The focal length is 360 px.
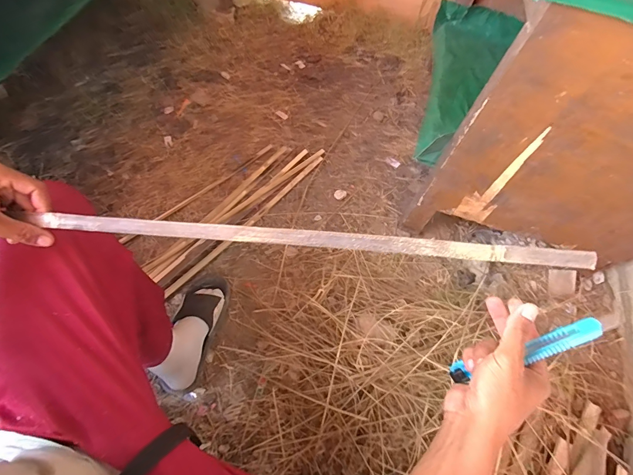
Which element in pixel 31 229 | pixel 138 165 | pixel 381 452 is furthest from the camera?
pixel 138 165

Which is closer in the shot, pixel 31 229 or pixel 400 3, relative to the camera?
pixel 31 229

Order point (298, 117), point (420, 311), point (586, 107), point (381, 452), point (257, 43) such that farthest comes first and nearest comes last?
point (257, 43) > point (298, 117) > point (420, 311) > point (381, 452) > point (586, 107)

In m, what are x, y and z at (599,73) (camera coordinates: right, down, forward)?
(0.419, -0.243, 0.531)

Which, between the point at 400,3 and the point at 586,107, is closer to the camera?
the point at 586,107

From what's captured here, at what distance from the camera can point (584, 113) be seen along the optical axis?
584 millimetres

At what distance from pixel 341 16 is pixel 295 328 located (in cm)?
118.9

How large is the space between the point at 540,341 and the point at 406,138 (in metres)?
0.90

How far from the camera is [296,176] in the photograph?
106.7 cm

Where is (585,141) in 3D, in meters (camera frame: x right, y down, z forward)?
(0.466, -0.167, 0.621)

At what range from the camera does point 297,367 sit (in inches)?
31.38

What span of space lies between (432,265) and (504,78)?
1.602 ft

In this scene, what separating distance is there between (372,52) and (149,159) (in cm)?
88.4

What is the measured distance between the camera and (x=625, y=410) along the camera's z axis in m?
0.74

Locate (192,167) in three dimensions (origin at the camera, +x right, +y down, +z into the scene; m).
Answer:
(-0.374, -0.211, 1.072)

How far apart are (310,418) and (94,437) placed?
421 mm

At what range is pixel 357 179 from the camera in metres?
1.07

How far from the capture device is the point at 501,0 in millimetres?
1100

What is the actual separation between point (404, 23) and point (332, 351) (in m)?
1.28

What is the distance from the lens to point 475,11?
3.741ft

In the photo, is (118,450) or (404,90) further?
(404,90)

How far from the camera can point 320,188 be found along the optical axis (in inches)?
41.52

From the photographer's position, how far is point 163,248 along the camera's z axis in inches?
37.10
